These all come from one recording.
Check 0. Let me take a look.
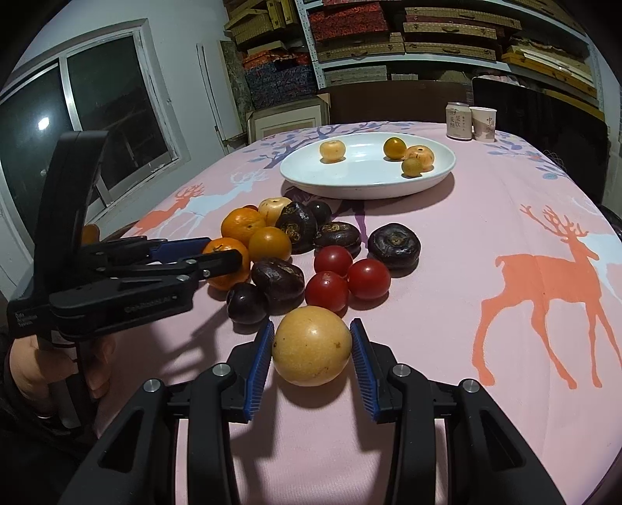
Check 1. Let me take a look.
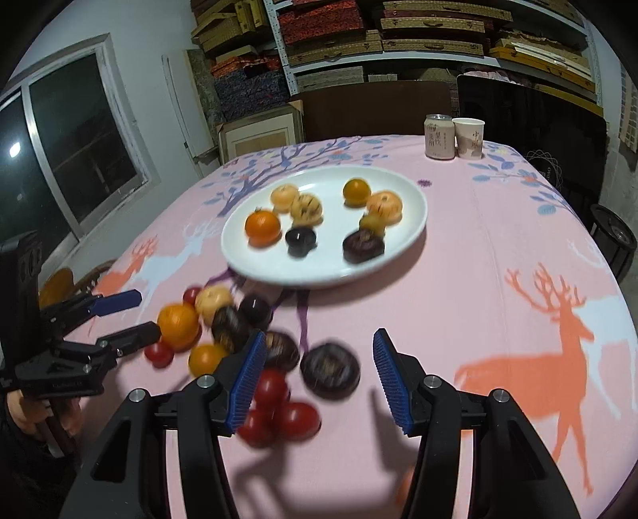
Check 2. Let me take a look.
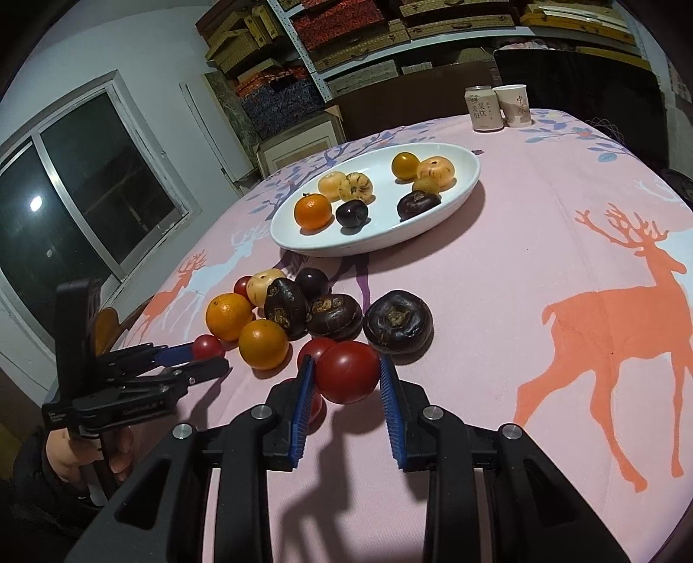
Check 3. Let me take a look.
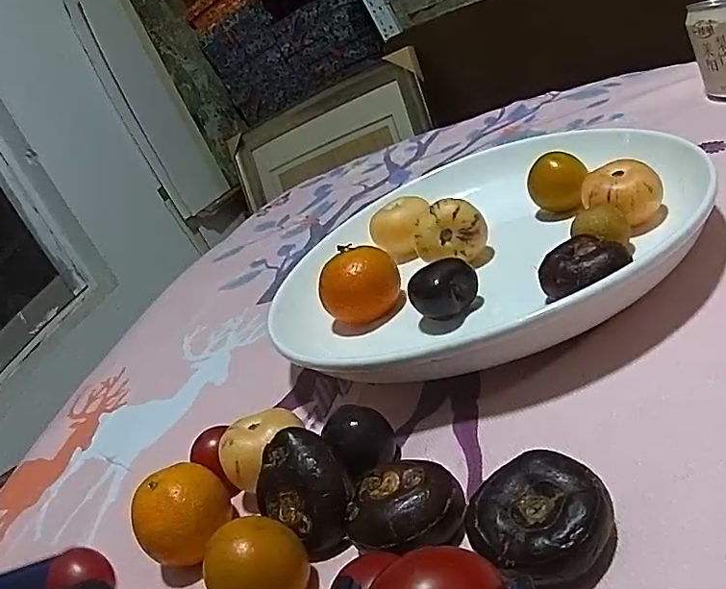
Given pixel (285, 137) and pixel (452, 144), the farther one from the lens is pixel (285, 137).
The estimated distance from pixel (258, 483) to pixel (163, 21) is 1886 mm.
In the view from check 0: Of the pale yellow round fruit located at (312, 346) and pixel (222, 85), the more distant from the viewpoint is pixel (222, 85).
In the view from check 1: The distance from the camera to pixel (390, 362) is 91 mm.
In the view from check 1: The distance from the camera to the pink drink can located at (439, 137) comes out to 392 mm.
